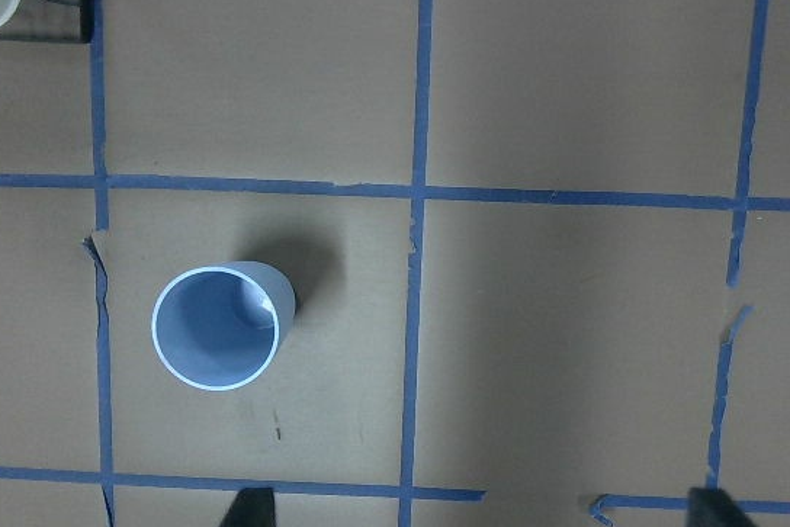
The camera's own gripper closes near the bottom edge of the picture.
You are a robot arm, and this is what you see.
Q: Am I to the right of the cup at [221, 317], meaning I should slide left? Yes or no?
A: Yes.
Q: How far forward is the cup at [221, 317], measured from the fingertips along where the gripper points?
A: Approximately 0.353 metres.
